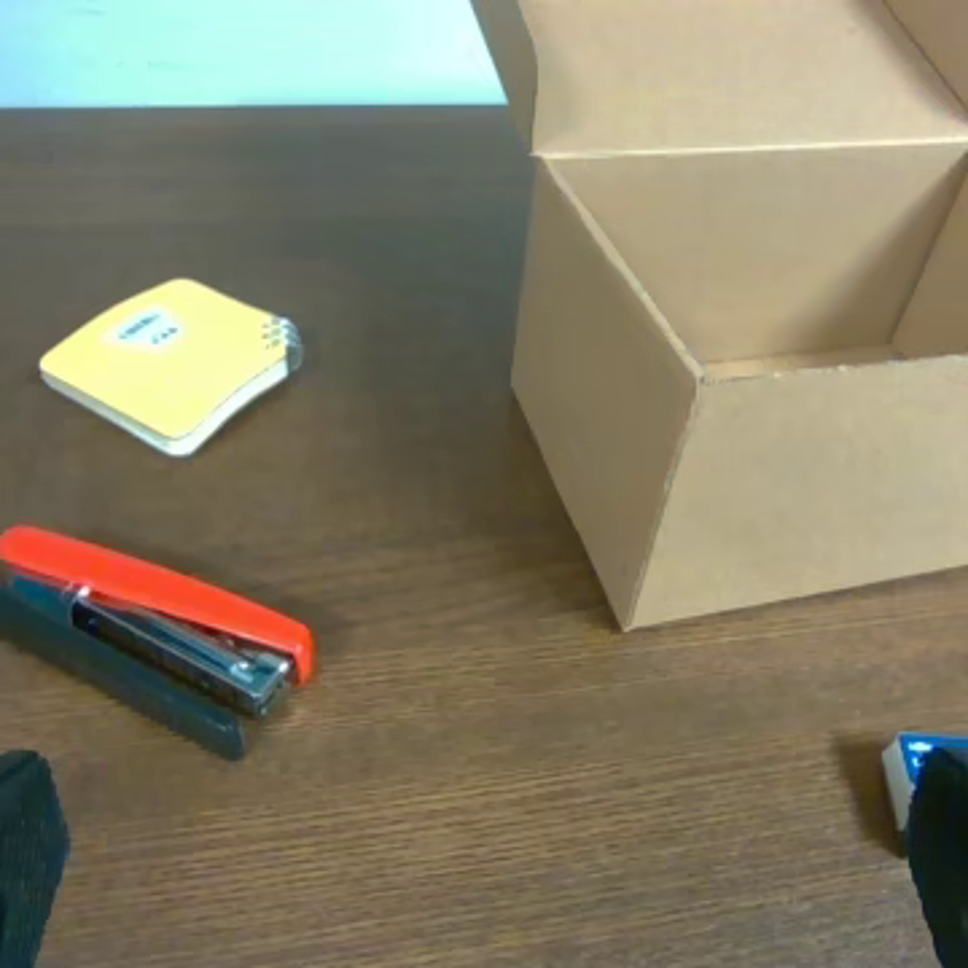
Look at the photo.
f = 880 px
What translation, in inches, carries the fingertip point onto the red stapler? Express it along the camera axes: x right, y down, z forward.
(-3.6, 0.4, 6.0)
